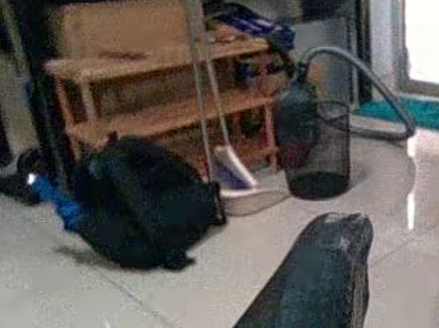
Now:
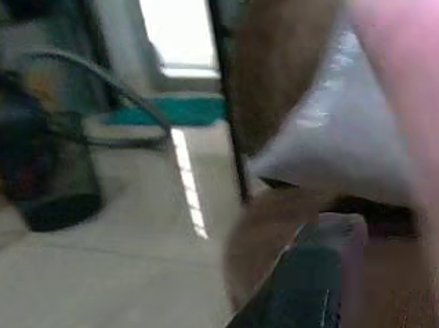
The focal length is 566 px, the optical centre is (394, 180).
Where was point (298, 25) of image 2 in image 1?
out of view
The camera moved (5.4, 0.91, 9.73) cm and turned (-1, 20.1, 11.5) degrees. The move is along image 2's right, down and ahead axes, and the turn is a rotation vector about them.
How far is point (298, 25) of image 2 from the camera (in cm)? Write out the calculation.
In image 1: out of view, so can't triangulate
Depth by eye ≈ 73.4 cm
